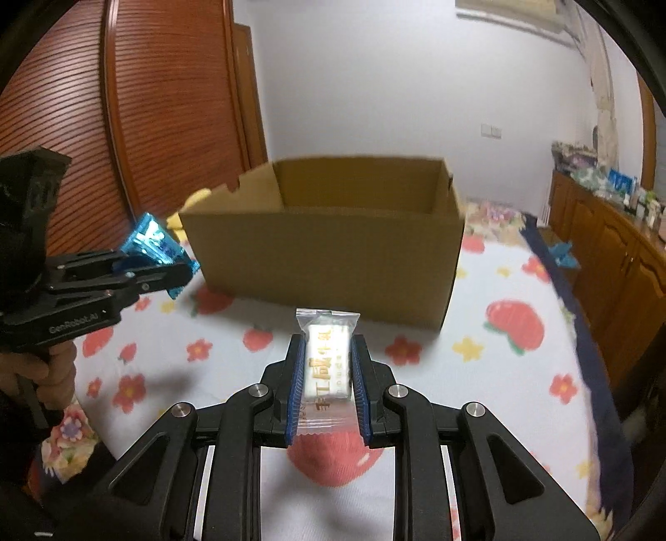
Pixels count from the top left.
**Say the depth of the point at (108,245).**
0.656 m.

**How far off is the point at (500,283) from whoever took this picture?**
0.276 m.

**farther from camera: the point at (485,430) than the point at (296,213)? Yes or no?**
No.

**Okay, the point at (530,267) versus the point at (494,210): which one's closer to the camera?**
The point at (530,267).

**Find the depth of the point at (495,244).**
0.348 m.

